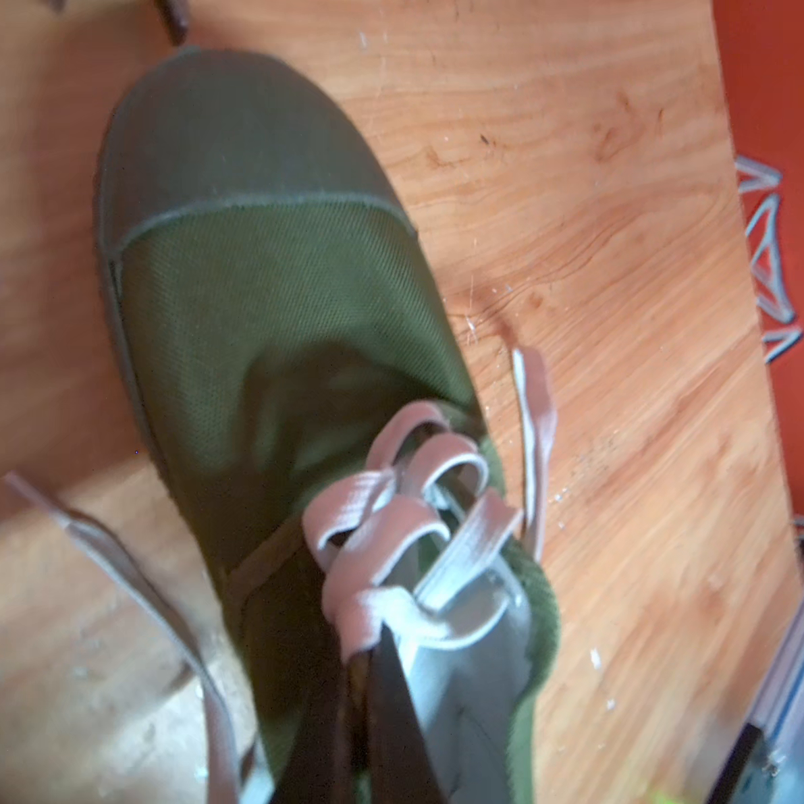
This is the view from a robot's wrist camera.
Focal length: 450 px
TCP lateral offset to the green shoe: left by 3 cm
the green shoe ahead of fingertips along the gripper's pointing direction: 5 cm
